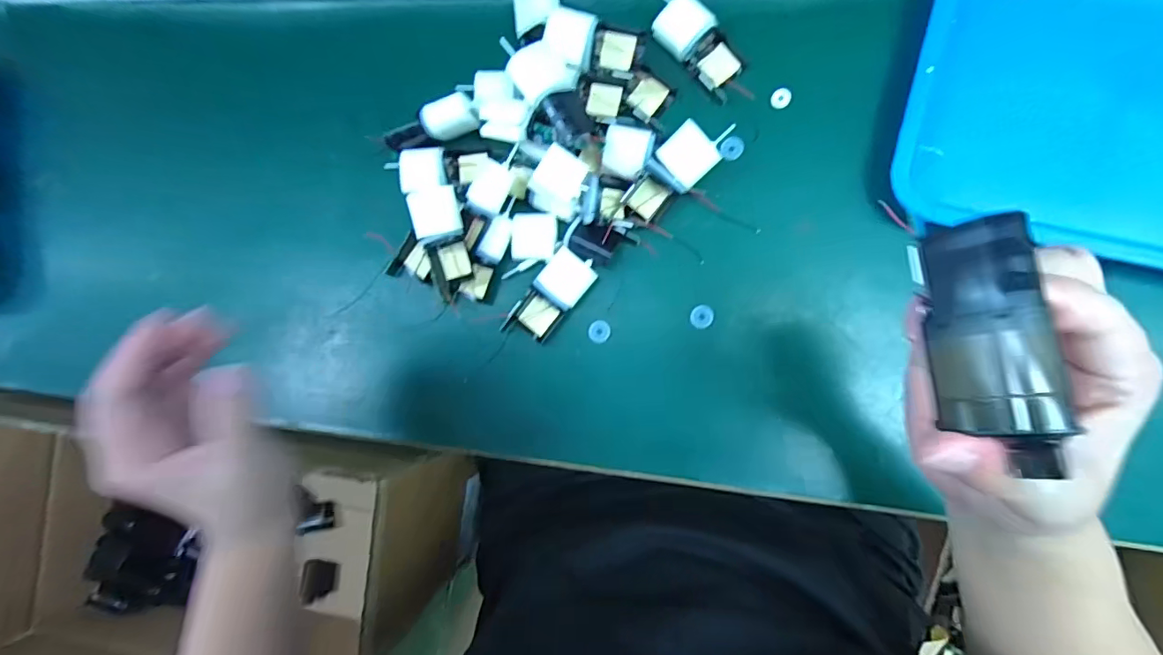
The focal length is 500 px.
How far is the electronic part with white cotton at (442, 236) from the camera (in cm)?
39.6
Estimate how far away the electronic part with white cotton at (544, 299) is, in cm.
40.7
